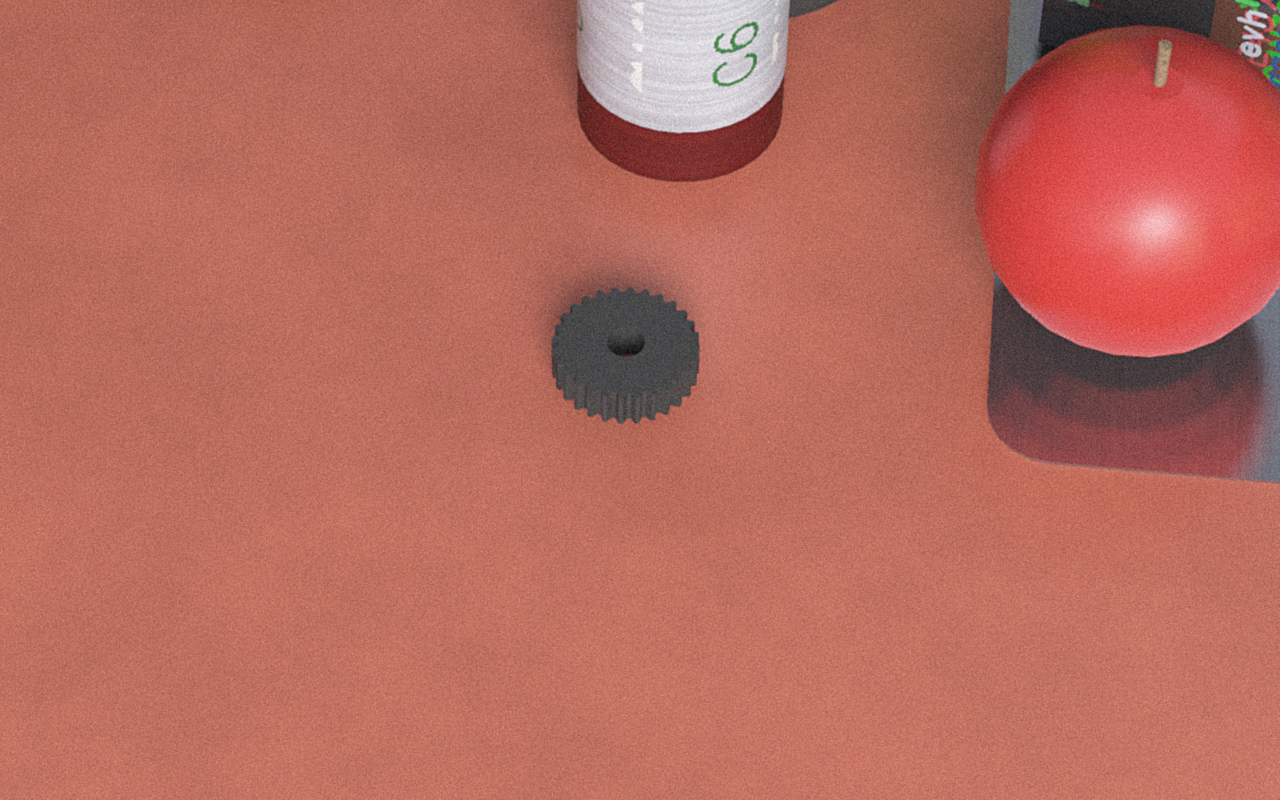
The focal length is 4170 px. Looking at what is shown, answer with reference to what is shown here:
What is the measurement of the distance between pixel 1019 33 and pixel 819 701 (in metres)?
0.183

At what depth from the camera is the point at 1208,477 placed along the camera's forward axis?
2.679 ft

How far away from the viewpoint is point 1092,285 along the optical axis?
80.0 cm

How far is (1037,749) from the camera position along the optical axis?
2.539 ft

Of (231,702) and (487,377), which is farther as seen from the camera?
(487,377)

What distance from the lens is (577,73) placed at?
0.873 m

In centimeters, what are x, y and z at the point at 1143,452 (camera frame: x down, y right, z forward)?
(1.0, 9.9, 82.0)

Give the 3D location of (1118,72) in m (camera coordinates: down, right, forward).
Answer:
(-0.063, 0.092, 0.803)

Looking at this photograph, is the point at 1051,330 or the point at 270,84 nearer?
the point at 1051,330

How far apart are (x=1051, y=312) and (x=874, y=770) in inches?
4.02

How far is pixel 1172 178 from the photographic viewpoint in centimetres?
79.1

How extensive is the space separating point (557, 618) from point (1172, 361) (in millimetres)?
139

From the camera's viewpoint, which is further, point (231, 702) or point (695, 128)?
point (695, 128)

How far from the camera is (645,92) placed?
84.7 centimetres

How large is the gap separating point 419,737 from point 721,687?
5.7 cm

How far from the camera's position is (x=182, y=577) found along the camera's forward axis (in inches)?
31.37

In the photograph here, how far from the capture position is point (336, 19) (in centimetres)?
89.5

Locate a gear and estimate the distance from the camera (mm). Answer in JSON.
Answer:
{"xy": [620, 377], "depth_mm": 821}
